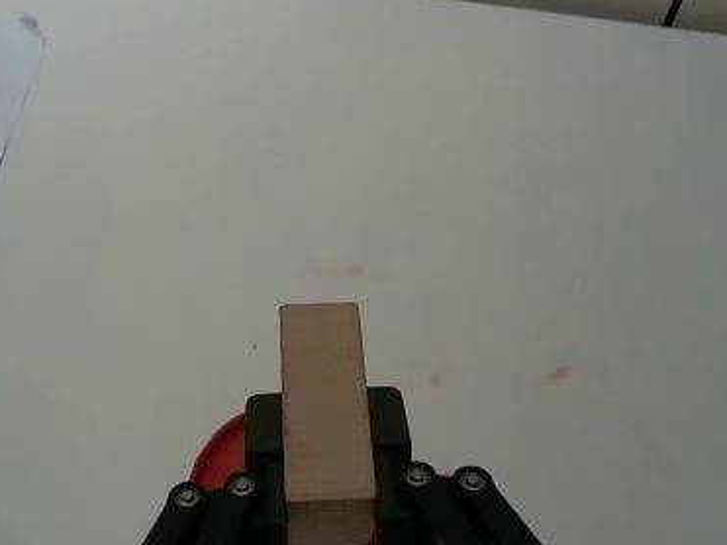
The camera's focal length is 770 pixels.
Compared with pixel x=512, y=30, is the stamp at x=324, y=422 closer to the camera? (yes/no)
Yes

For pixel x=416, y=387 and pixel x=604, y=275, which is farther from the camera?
Pixel x=604, y=275

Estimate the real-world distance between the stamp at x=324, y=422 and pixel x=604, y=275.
6.7 inches

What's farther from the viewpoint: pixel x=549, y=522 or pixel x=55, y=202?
Pixel x=55, y=202

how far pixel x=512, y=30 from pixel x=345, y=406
11.0 inches

